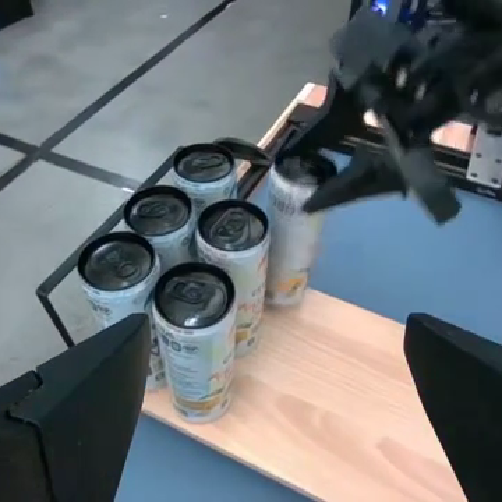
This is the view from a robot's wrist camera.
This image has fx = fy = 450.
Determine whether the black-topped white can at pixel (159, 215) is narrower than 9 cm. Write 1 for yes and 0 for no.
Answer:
1
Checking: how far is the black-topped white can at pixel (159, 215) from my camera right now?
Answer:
Its depth is about 36.3 cm.
